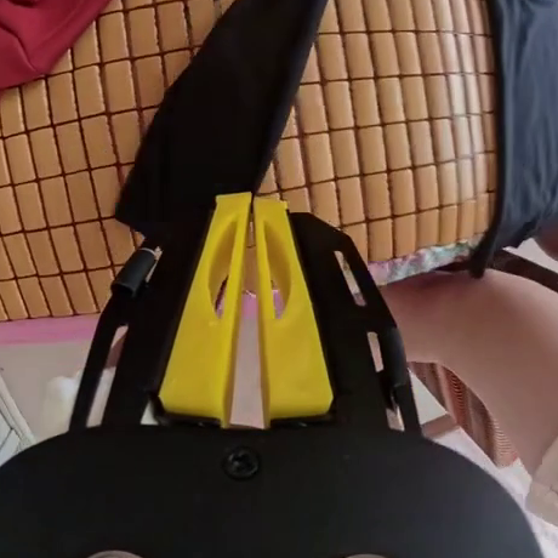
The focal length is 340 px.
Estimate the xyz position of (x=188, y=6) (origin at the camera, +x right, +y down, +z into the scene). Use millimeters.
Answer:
(-67, -199, 193)

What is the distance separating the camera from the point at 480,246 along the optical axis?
341 millimetres

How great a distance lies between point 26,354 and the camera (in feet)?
2.825

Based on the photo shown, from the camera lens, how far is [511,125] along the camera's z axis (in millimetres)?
281

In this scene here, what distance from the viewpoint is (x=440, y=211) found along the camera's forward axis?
299mm

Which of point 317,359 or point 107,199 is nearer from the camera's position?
point 317,359

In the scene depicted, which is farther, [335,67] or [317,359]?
[335,67]

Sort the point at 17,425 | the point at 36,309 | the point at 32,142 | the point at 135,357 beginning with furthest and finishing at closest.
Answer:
the point at 17,425 → the point at 36,309 → the point at 32,142 → the point at 135,357

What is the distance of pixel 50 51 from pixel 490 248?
44.9 cm

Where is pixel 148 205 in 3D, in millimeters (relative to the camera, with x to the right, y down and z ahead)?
(-98, -52, 240)

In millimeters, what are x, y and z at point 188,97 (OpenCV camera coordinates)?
(-64, -125, 210)

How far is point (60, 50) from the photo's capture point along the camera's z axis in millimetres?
179

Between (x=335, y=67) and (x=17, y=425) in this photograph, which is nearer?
(x=335, y=67)

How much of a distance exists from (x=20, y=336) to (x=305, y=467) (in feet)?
1.145

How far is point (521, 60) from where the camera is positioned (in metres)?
0.256

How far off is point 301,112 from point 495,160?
21.6 centimetres

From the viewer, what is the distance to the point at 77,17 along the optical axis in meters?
0.172

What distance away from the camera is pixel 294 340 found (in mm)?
78

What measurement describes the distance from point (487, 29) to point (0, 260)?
20.27 inches

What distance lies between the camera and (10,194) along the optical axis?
0.221 meters

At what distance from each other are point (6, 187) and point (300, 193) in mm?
247

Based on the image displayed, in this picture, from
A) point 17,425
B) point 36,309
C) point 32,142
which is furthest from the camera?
point 17,425

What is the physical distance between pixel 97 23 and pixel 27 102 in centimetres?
8.5
